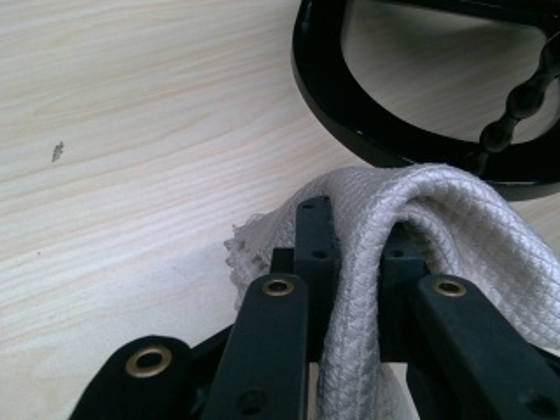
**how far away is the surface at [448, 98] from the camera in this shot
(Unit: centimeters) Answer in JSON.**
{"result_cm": 28.9}

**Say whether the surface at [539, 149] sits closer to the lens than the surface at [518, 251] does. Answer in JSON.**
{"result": false}

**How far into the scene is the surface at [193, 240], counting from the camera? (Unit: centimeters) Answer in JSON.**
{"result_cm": 22.7}

